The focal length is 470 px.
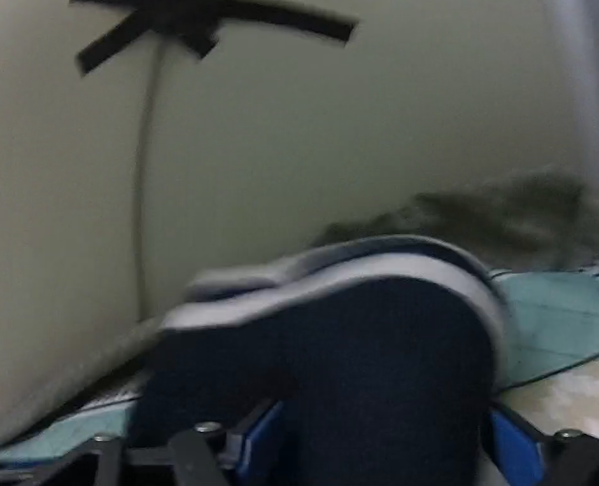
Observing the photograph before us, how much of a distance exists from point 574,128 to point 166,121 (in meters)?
0.325

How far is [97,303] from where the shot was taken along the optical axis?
40.4cm

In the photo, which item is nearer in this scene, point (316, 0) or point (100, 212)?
point (316, 0)

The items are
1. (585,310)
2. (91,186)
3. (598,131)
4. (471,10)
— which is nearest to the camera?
(585,310)

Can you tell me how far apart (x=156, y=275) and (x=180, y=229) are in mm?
47

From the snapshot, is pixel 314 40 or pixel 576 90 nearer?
pixel 576 90

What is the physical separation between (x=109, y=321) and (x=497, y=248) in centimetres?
33.4

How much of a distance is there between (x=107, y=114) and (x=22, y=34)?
0.379 feet

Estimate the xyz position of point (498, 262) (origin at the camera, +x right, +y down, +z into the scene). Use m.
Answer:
(0.122, 0.010, 0.275)

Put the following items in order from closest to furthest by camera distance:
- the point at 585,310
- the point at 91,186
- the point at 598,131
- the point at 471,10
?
the point at 585,310
the point at 598,131
the point at 471,10
the point at 91,186

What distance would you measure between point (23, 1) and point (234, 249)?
291 millimetres

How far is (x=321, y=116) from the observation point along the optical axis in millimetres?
349

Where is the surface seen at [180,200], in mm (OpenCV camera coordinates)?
(-96, -35, 372)

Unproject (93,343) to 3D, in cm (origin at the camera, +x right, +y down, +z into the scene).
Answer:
(-20.0, 9.0, 41.6)

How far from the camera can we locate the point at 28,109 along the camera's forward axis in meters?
0.345

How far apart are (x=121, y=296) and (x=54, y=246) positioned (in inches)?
3.08

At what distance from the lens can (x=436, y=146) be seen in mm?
354

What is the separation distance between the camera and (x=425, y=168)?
0.360 m

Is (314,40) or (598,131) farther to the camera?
(314,40)

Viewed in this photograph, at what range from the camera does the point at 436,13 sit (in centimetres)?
31.8

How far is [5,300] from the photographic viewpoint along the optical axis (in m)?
0.405

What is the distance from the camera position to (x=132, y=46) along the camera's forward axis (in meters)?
0.328

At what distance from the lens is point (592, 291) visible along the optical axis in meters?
0.219
